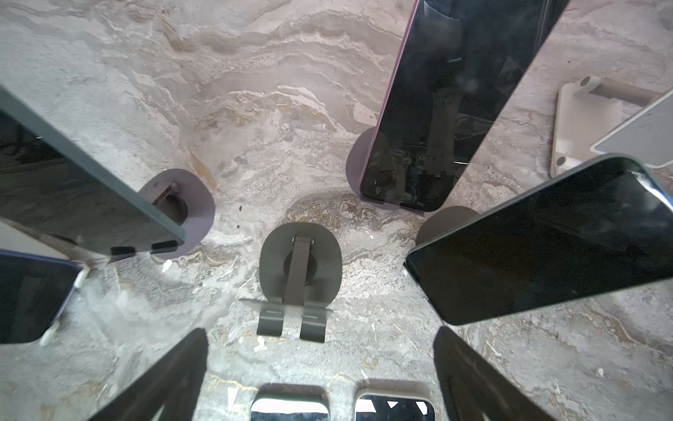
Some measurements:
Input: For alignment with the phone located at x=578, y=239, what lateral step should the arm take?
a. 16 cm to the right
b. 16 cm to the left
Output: a.
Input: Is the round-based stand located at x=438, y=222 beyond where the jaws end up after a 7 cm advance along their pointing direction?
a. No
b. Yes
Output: b.
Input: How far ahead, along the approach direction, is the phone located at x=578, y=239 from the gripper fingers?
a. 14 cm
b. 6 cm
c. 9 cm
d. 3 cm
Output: b.
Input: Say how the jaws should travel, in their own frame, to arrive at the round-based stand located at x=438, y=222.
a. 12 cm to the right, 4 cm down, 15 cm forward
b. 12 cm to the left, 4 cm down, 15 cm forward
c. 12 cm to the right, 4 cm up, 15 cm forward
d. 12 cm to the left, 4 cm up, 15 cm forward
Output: a.
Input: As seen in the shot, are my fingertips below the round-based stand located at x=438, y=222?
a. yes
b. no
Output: a.
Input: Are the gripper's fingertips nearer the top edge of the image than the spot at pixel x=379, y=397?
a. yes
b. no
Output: a.
